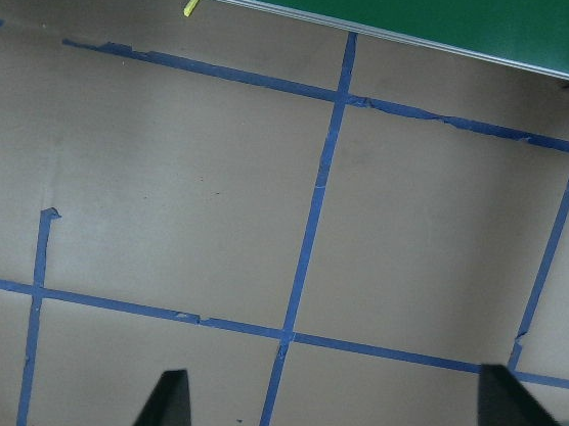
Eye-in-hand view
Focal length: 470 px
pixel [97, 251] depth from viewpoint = 0.465 m
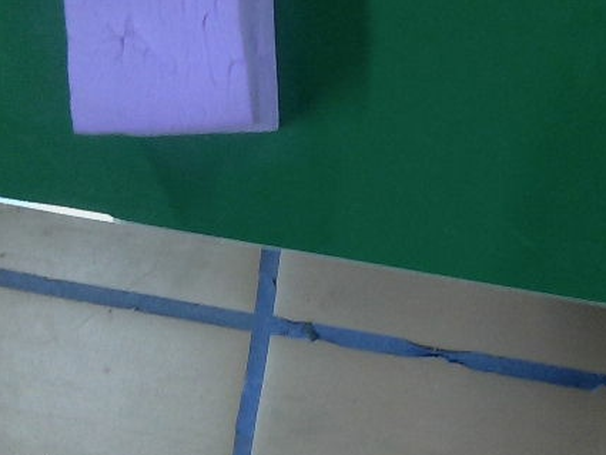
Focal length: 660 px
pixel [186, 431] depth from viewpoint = 0.364 m
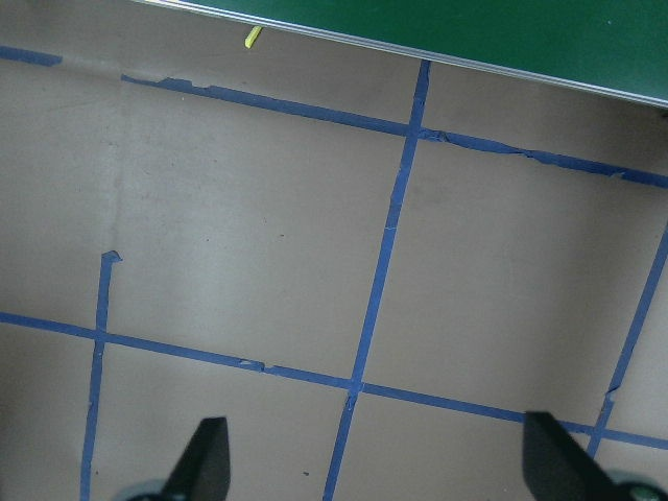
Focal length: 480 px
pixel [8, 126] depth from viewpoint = 0.423 m
